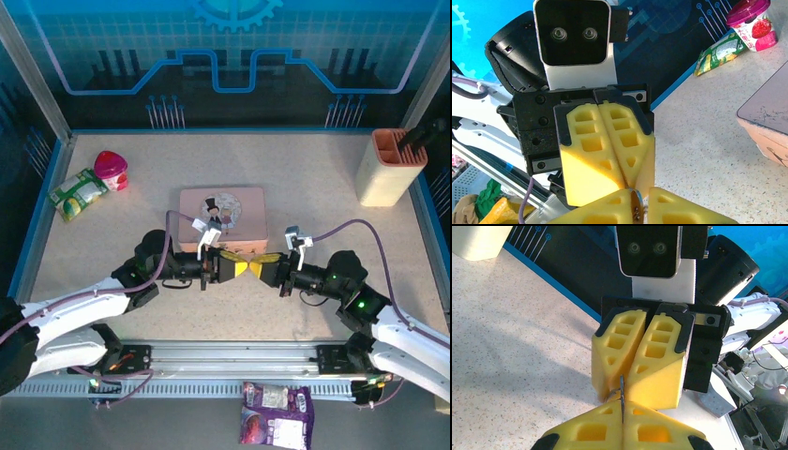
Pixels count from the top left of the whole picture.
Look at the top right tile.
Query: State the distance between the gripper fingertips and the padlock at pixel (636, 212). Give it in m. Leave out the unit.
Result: 0.005
